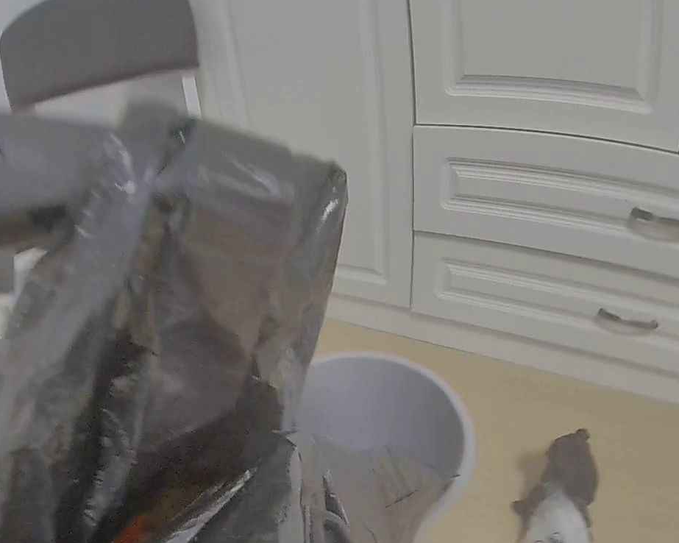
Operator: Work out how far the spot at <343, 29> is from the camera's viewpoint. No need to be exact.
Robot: That's 58 cm.
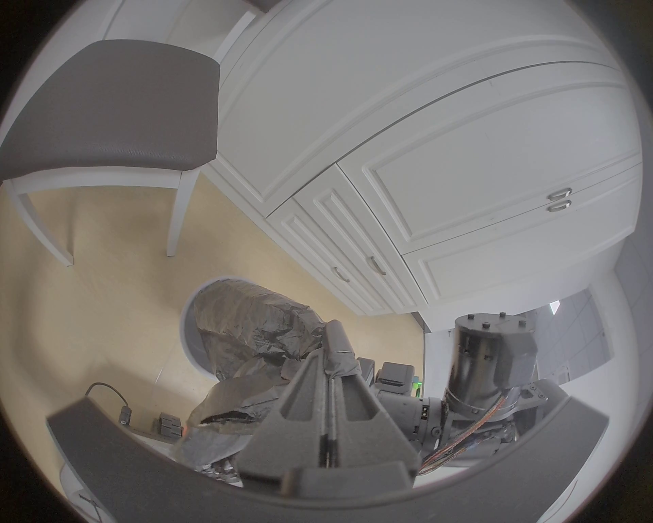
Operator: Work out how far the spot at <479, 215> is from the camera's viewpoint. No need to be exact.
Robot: That's 42 cm.
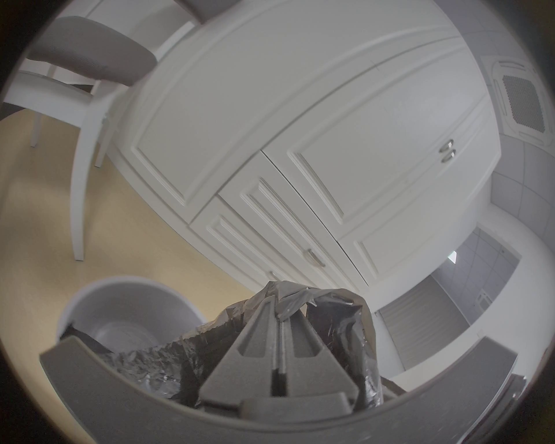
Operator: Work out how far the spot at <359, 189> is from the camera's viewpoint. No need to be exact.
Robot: That's 44 cm.
